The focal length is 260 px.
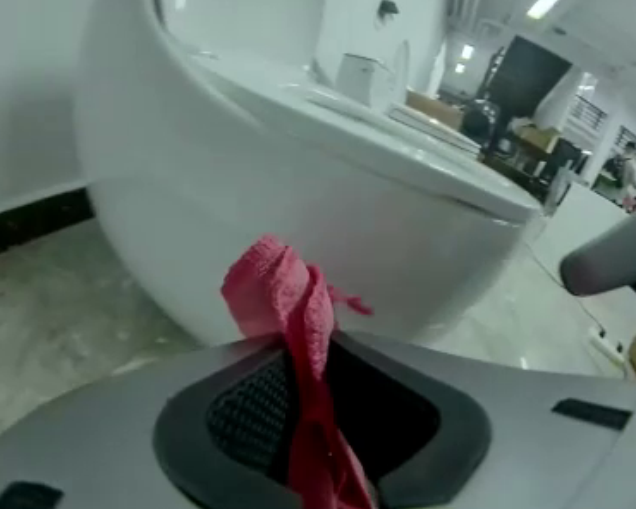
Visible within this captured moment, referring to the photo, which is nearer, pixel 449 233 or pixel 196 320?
pixel 449 233

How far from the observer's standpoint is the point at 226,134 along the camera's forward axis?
6.53 inches

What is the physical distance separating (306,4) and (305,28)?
0.154 feet

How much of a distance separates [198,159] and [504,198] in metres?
0.23

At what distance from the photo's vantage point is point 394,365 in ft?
0.28

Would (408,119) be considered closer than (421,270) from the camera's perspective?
No

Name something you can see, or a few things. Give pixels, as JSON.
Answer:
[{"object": "cloth", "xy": [296, 331]}]

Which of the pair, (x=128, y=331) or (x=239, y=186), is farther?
(x=128, y=331)

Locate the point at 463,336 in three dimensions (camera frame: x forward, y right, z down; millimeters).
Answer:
(663, 394, 234)

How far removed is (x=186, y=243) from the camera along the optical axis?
0.24 m

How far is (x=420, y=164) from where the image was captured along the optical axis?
0.15 metres

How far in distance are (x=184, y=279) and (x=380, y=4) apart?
1.87 meters

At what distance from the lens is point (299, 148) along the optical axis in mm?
158

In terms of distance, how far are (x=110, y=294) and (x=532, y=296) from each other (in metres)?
1.46

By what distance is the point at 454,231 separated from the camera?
0.17 m

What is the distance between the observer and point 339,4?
859mm

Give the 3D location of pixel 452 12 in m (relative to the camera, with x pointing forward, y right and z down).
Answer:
(2.922, 2.335, -3.942)

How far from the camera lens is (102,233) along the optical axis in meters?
0.53
